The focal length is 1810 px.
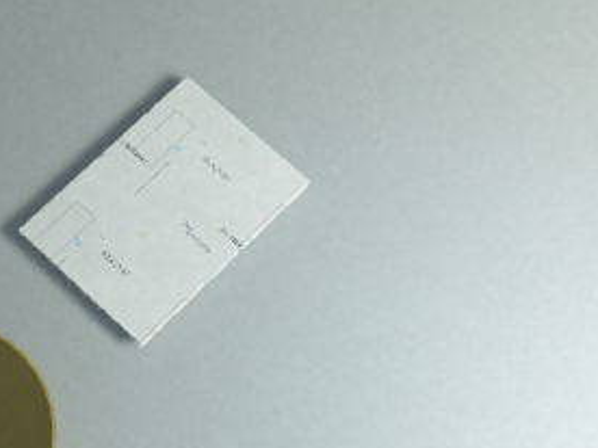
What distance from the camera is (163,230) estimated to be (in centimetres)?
156.3

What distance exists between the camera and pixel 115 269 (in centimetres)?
154.3

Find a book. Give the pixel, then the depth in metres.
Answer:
[163,211], 1.571 metres

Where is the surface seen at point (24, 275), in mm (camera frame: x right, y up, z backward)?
(-233, -45, -1538)

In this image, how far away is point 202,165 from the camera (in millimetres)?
1593

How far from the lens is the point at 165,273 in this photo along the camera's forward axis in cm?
154.8

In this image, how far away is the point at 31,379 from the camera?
1455mm

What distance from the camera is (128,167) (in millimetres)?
1582

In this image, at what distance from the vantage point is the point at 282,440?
59.62 inches

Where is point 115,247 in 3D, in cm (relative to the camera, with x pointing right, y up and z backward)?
(-15.6, -2.1, -155.1)

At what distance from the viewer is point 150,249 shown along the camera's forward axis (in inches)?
61.20
